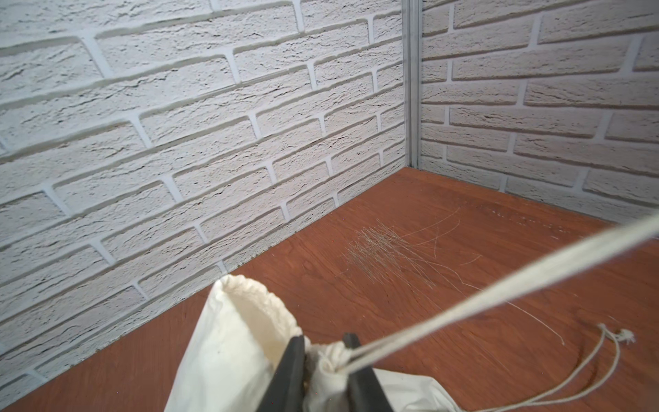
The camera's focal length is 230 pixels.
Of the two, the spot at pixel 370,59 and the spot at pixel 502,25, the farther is the spot at pixel 370,59.
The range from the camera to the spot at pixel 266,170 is 489 millimeters.
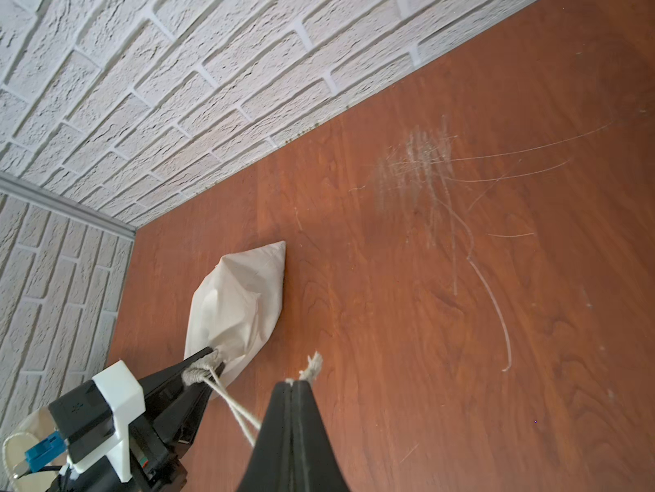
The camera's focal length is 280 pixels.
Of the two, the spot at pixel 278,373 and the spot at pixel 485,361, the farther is the spot at pixel 278,373.
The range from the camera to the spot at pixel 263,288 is 410 millimeters.
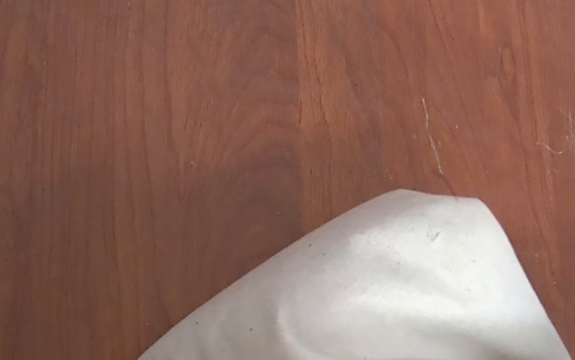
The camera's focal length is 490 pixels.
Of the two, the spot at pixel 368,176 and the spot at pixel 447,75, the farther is the spot at pixel 447,75.
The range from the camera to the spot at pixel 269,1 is 339 millimeters.
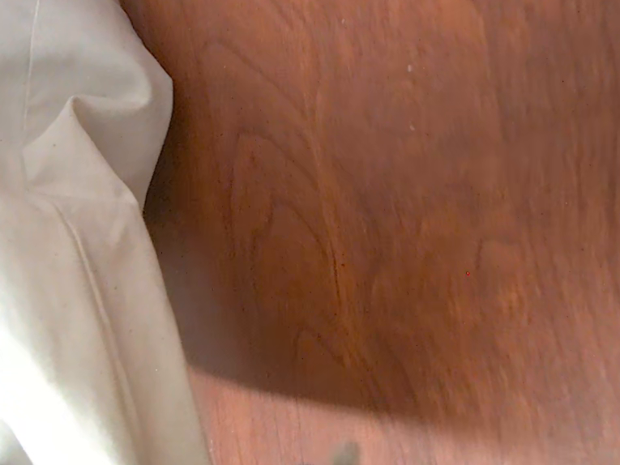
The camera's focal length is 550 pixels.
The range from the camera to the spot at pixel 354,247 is 187 millimeters.
